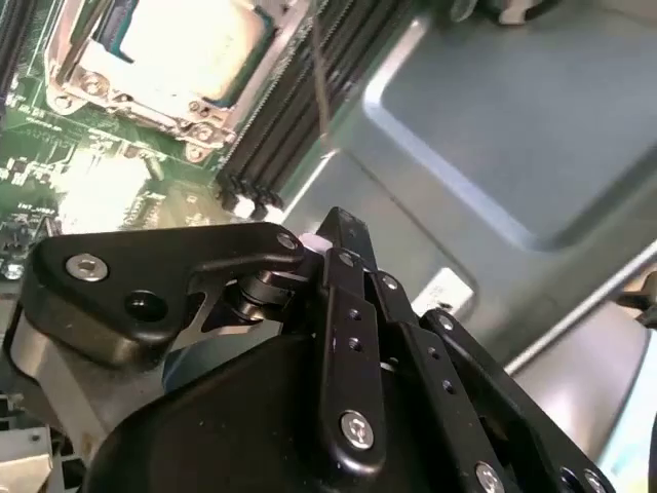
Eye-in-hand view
Q1. Depth reading at the spot at pixel (x=124, y=128)?
Options: 0.079 metres | 0.167 metres
A1. 0.167 metres

Q2. How far off is the spot at pixel (x=106, y=79) from whoever took this picture?
Options: 0.237 metres | 0.146 metres
A2. 0.146 metres

Q3. Check whether the spot at pixel (x=492, y=30) lies at a greater depth than the spot at pixel (x=268, y=361).
Options: Yes | No
A3. Yes

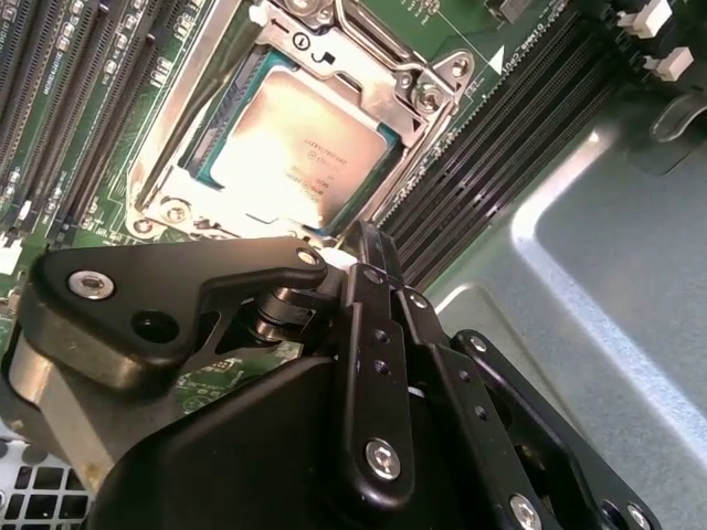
Q4. Depth reading at the spot at pixel (x=95, y=39)?
Options: 0.158 metres | 0.101 metres
A4. 0.101 metres

Q5. How far off is the spot at pixel (x=112, y=330) from whoever took this picture?
Options: 0.062 metres | 0.030 metres | 0.015 metres
A5. 0.062 metres

Q6. Check whether the spot at pixel (x=292, y=284) lies at a greater depth than the spot at pixel (x=352, y=425).
Options: Yes | No
A6. Yes

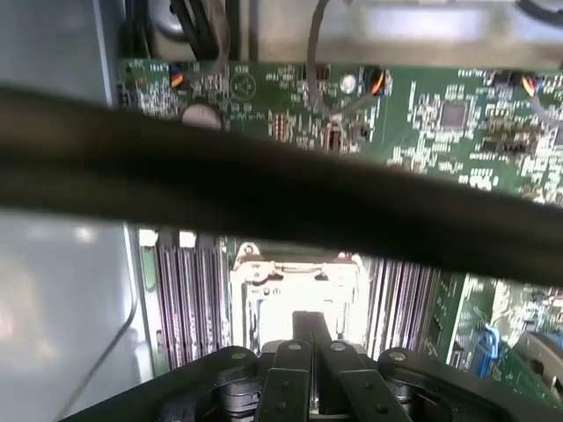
Q7. Depth reading at the spot at pixel (x=363, y=123)?
Options: 0.169 metres | 0.103 metres | 0.277 metres
A7. 0.169 metres

Q8. How far off is the spot at pixel (x=448, y=367) from whoever took this picture?
Options: 0.067 metres | 0.102 metres
A8. 0.102 metres

Q9. Check whether the spot at pixel (x=21, y=61) lies at a greater depth than the spot at pixel (x=110, y=408).
Options: Yes | No
A9. Yes

